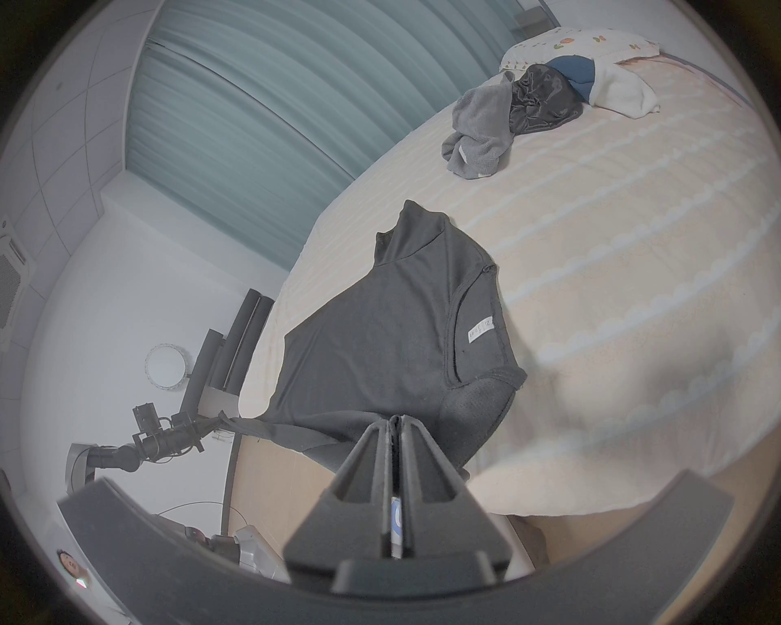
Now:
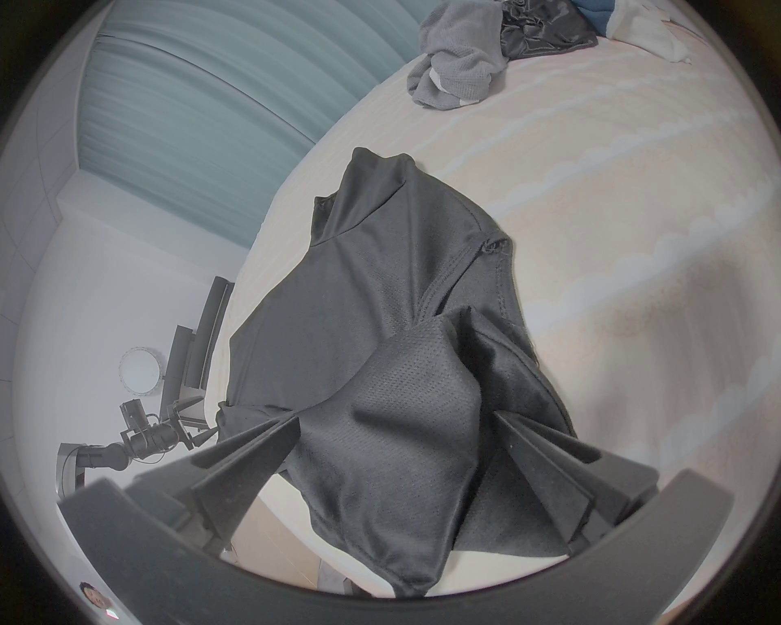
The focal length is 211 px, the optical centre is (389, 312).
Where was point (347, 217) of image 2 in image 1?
[403, 248]
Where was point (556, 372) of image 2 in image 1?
[514, 318]
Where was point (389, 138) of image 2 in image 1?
[429, 193]
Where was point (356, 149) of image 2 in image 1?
[407, 201]
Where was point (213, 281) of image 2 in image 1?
[247, 292]
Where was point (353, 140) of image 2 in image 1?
[398, 187]
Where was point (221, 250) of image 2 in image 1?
[257, 265]
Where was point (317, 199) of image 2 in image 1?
[378, 234]
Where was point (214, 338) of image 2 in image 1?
[247, 343]
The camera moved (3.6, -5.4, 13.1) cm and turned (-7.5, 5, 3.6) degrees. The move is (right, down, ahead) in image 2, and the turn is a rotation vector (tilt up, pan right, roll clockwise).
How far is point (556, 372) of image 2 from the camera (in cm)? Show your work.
Same point in image 1: (514, 318)
Lens distortion: too large to triangulate
Depth by eye ≈ 7.8 cm
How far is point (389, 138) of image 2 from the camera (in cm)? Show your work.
Same point in image 1: (429, 193)
Lens distortion: too large to triangulate
Depth by eye ≈ 27.2 cm
